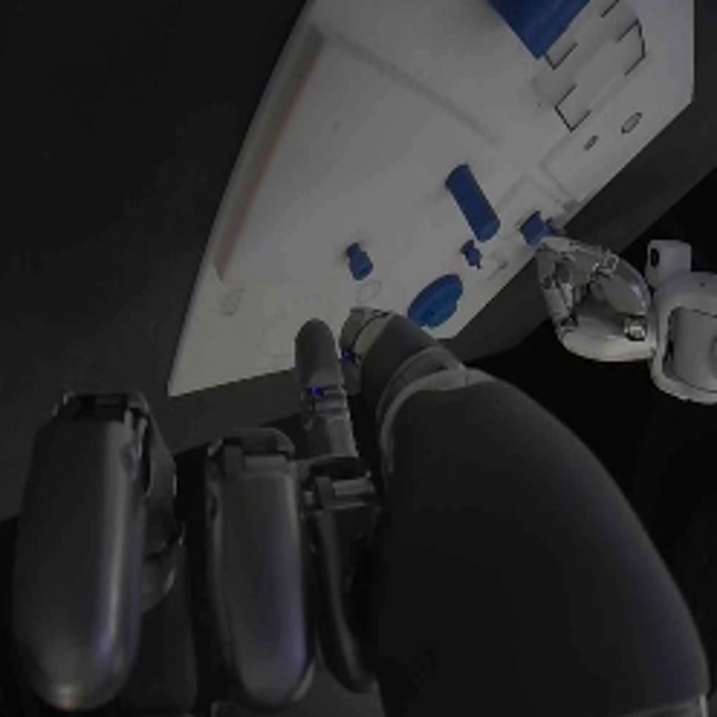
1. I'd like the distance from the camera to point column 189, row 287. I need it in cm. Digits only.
20.2
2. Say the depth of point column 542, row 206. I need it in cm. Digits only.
32.7
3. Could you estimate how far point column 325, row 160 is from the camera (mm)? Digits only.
162
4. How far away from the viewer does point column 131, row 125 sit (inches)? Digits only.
4.8
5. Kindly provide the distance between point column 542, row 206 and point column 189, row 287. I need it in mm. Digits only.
298
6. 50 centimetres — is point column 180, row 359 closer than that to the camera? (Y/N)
Y
